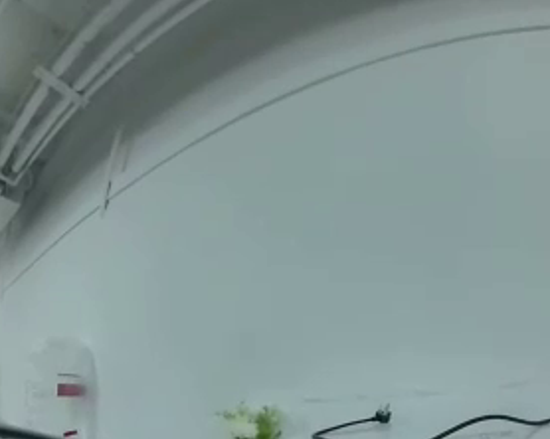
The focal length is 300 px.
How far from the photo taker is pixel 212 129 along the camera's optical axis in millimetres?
1522

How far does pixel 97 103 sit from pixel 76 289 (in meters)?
1.886

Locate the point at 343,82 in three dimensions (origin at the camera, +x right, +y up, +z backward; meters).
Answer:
(0.254, 0.552, -1.196)

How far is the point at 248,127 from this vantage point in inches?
54.01

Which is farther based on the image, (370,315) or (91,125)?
(91,125)

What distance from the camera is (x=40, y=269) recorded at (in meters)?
2.347

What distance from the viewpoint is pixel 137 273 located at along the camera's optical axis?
1.370m

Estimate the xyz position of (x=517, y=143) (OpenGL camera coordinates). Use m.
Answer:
(0.660, 0.263, -0.725)

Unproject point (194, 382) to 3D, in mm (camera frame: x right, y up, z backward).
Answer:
(-291, -540, -904)

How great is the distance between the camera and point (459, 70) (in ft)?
3.115

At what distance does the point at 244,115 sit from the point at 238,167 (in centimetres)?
30.5

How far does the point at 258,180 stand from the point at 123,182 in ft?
3.651

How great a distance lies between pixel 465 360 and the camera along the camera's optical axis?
535mm

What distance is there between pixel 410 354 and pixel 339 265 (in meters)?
0.316

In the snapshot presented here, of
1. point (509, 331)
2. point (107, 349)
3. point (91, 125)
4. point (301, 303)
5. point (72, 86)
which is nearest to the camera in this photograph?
point (509, 331)

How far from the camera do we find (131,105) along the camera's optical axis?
2392 mm

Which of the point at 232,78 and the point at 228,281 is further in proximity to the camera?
the point at 232,78

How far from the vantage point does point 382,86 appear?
108.1 centimetres

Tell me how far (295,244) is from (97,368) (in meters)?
1.222

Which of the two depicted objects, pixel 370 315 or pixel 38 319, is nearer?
pixel 370 315

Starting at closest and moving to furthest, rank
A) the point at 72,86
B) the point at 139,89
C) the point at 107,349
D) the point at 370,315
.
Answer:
the point at 370,315
the point at 107,349
the point at 72,86
the point at 139,89

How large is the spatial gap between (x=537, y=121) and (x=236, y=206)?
3.383ft

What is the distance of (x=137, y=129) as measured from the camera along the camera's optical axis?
209.5 centimetres
